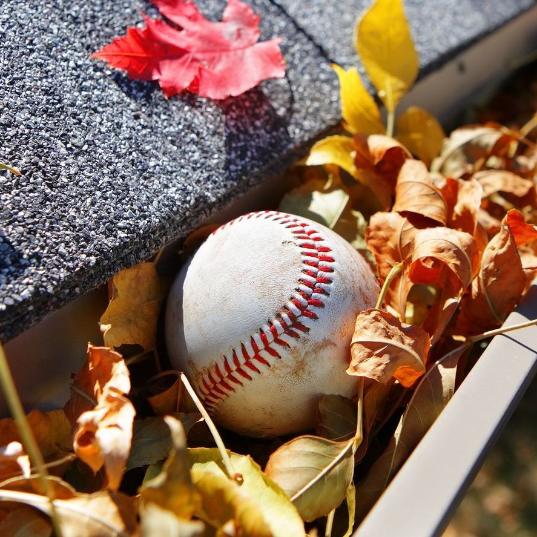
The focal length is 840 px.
* **the brown dried leaf at (411, 425) observed depth:** 29.1 cm
* **the point at (163, 215) observed depth:** 29.9 cm
* **the orange leaf at (103, 413) observed depth:** 25.2 cm
* **the baseball observed depth:** 28.1 cm
* **the point at (486, 411) observed depth:** 28.2 cm
* **the point at (10, 183) observed depth:** 27.9 cm
